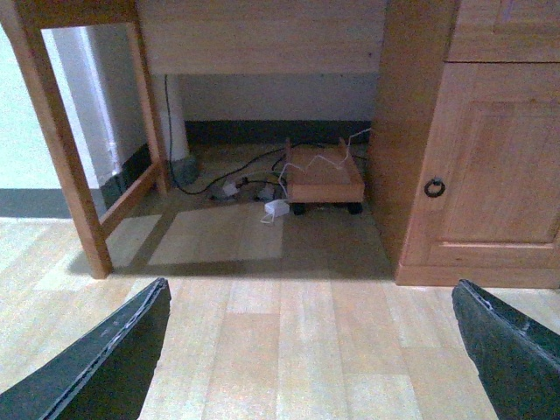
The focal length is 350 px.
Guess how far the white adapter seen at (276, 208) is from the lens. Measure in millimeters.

1160 millimeters

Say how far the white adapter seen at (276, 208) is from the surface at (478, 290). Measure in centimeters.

107.1 centimeters

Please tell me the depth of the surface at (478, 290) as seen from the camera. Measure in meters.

0.091 meters

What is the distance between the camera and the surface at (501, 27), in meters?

0.581 meters

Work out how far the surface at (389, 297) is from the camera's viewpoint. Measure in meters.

0.843 meters

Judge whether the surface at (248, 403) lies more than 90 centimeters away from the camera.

no

